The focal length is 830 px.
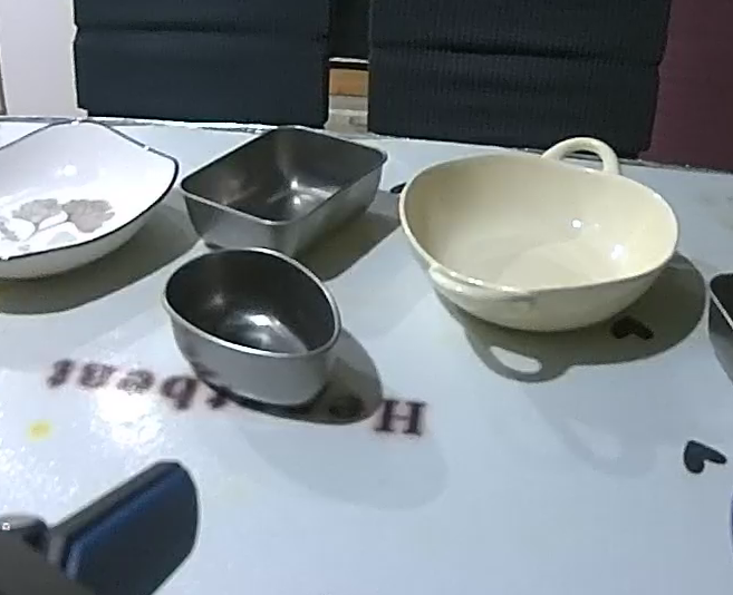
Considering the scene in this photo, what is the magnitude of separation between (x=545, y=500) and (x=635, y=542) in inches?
1.97

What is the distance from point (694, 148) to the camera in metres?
1.878

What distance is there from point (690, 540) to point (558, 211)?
0.273 meters

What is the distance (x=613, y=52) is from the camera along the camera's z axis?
0.986 meters

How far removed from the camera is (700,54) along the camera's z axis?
5.804 feet

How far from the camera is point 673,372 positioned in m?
0.474

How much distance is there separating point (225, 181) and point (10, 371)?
207 mm

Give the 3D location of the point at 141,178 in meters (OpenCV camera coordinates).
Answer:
(-0.177, -0.091, 0.625)

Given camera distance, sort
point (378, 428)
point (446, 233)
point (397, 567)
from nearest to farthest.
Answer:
point (397, 567) → point (378, 428) → point (446, 233)

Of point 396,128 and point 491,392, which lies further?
point 396,128

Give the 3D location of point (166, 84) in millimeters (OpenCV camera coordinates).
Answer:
(-281, -292, 1100)

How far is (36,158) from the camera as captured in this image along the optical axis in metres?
0.641

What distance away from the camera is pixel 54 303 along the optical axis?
1.733ft

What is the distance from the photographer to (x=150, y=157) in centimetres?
62.0

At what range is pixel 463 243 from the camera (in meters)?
0.553

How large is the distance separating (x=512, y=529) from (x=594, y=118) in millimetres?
772

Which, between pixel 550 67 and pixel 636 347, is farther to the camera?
pixel 550 67

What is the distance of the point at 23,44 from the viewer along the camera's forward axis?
2.275 m

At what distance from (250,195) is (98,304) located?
0.477ft

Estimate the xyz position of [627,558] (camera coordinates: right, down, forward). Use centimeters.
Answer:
(12.1, 12.4, 36.3)

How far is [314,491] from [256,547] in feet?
0.145

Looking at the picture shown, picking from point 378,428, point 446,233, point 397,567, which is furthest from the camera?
point 446,233

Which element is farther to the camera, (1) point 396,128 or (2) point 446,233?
(1) point 396,128
